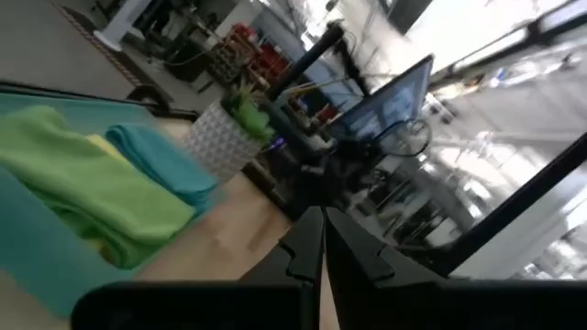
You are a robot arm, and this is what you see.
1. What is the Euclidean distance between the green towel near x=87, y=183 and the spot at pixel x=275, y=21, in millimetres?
About 4175mm.
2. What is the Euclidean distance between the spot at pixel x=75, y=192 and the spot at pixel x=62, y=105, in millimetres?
About 151mm.
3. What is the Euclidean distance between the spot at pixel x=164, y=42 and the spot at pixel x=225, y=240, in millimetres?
About 3914mm.
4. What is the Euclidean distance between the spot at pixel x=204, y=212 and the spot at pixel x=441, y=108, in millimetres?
About 4224mm.
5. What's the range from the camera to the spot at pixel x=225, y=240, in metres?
About 0.37m from the camera.
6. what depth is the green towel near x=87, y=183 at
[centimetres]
Roughly 25cm from the viewpoint.
